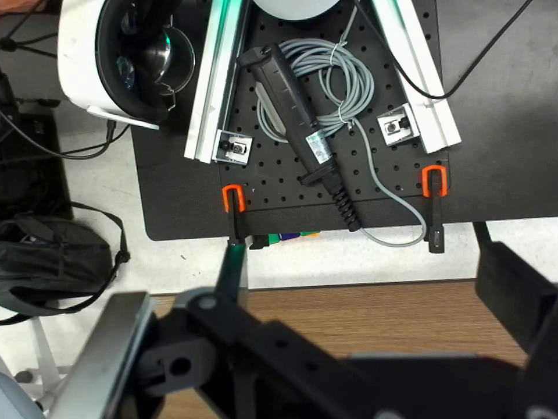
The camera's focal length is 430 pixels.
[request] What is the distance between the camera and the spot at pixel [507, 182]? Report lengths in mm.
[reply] Somewhere near 524 millimetres.
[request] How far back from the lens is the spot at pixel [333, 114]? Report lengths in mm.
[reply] Its depth is about 556 millimetres.
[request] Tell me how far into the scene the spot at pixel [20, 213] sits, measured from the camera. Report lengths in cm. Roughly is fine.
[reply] That's 132 centimetres.
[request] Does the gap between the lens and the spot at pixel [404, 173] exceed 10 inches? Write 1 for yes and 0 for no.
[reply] 1
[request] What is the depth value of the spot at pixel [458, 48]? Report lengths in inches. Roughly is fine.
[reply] Estimated at 20 inches.
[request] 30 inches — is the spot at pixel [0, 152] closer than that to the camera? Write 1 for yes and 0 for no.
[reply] 0
